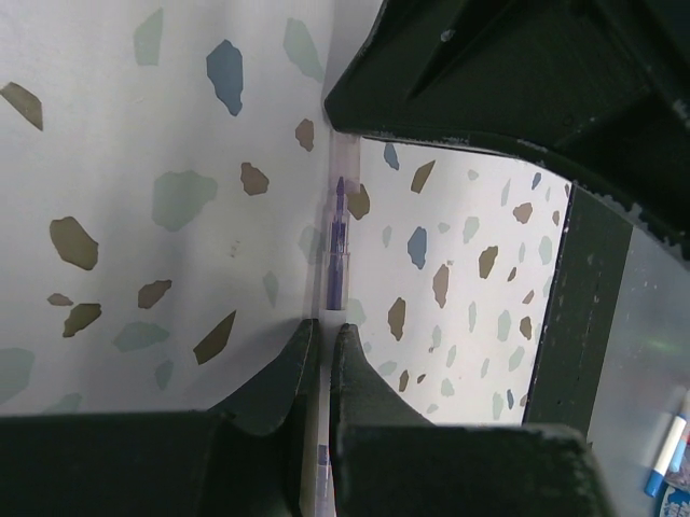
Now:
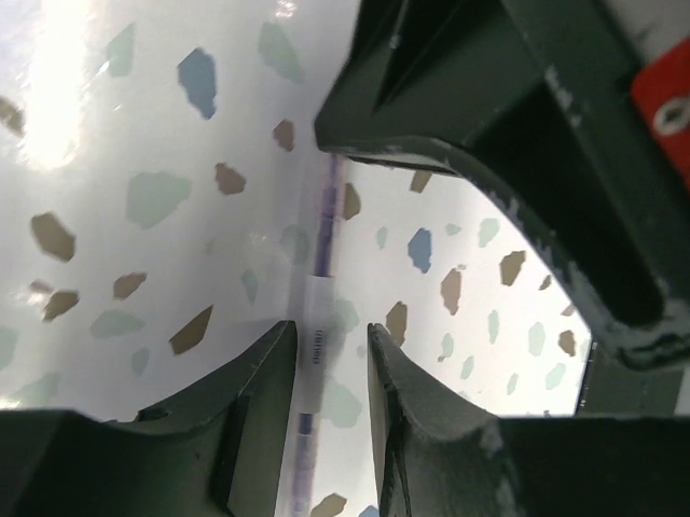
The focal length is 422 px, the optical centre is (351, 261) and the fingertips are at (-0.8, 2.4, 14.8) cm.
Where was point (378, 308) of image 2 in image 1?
[381, 305]
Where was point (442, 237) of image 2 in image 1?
[435, 235]
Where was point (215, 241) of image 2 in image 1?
[239, 244]
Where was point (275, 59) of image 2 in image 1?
[298, 56]
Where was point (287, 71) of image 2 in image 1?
[309, 69]
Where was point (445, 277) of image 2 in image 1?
[437, 272]
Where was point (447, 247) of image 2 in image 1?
[439, 244]
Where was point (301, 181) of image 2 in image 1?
[319, 181]
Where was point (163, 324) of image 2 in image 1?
[187, 333]
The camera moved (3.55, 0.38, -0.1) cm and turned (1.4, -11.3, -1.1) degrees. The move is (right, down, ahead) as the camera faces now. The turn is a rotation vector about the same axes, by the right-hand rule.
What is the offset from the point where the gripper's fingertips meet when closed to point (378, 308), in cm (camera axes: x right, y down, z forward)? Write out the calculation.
In image 1: (381, 305)
Lens distortion: small
Corrected for the turn = (381, 305) rotated by (-1.4, 11.3, 1.1) degrees = (466, 319)
Parallax in x = 466 − 378 = 88 px
Pixels from centre = 466 − 351 = 115 px
Depth = (focal length × move right − pixels from centre × move ahead) / parallax = (422 × 3.55 − 115 × (-0.1)) / 88 = (1498.1 − (-11.5)) / 88 = 1509.6 / 88 = 17.2 cm
Right of the camera = (x − centre x) × depth / focal length = (378 − 351) × 17.2 / 422 = 1.1 cm
Down from the camera = (y − centre y) × depth / focal length = (308 − 261) × 17.2 / 422 = 1.9 cm
Offset = (right, down, depth) − fingertips = (1.1, 1.9, 17.2) − (-0.8, 2.4, 14.8) = (1.9, -0.5, 2.4) cm
Is that point where the fingertips would close? no
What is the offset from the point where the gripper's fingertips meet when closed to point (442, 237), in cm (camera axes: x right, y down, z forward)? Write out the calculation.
In image 1: (435, 235)
Lens distortion: small
Corrected for the turn = (435, 235) rotated by (-1.4, 11.3, 1.1) degrees = (527, 247)
Parallax in x = 527 − 442 = 85 px
Pixels from centre = 527 − 351 = 176 px
Depth = (focal length × move right − pixels from centre × move ahead) / parallax = (422 × 3.55 − 176 × (-0.1)) / 85 = (1498.1 − (-17.6)) / 85 = 1515.7 / 85 = 17.8 cm
Right of the camera = (x − centre x) × depth / focal length = (442 − 351) × 17.8 / 422 = 3.8 cm
Down from the camera = (y − centre y) × depth / focal length = (237 − 261) × 17.8 / 422 = -1.0 cm
Offset = (right, down, depth) − fingertips = (3.8, -1.0, 17.8) − (-0.8, 2.4, 14.8) = (4.6, -3.4, 3.0) cm
Is that point where the fingertips would close? no
